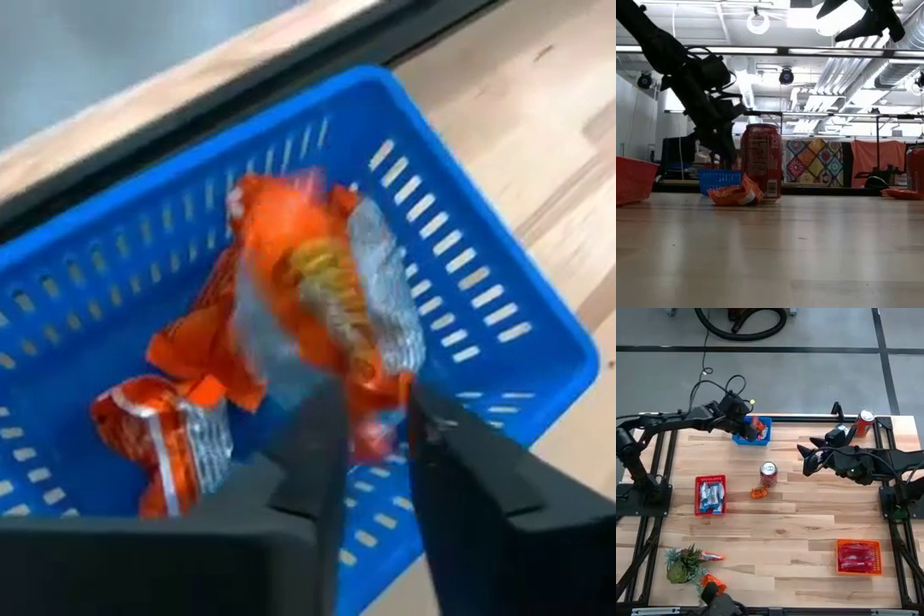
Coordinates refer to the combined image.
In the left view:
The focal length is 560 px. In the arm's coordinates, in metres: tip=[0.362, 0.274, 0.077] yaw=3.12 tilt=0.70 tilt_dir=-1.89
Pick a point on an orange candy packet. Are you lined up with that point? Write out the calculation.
Orange candy packet: at (319, 317)
Where the gripper would land if it went straight down: (300, 445)
Offset right in the image ≈ -0.004 m
Offset up in the image ≈ 0.032 m
Image right, in the arm's axes = (cos(yaw), sin(yaw)) = (cos(3.12), sin(3.12)) = (-1.000, 0.022)
Image up, in the arm's axes = (-sin(yaw), cos(yaw)) = (-0.022, -1.000)
Move = offset right × image right + offset up × image up = -0.004 × (-1.000, 0.022) + 0.032 × (-0.022, -1.000) = (0.003, -0.032) m
Goal = tip + move = (0.362, 0.274) + (0.003, -0.032) = (0.365, 0.242) m
Distance to move = √(0.003² + (-0.032)²) = 0.032 m
Lined up (within 0.02 m)? 0.032 ≥ 0.02, so no
